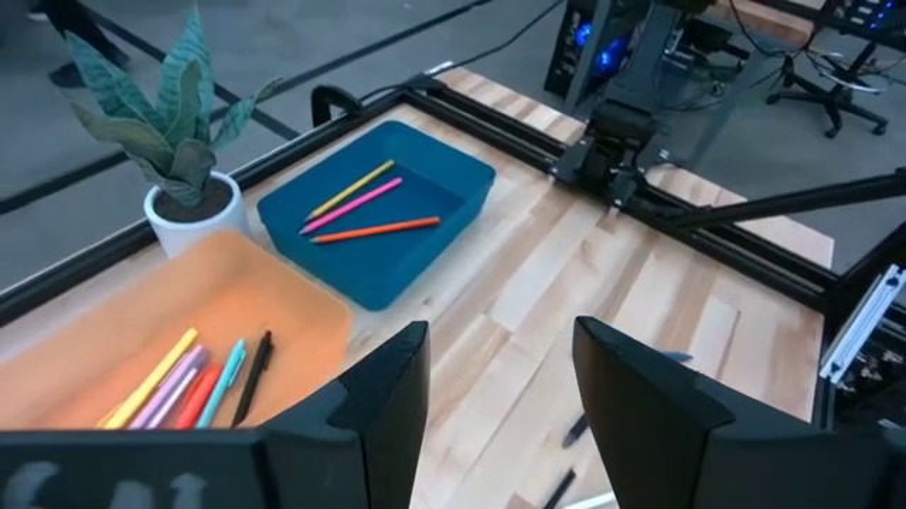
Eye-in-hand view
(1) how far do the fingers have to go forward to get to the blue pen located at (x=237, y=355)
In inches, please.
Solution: 11.6 in.
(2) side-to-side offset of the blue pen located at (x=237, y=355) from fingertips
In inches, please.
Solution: Left by 9.0 in.
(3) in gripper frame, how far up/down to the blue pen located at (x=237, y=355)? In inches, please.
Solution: Down by 7.4 in.
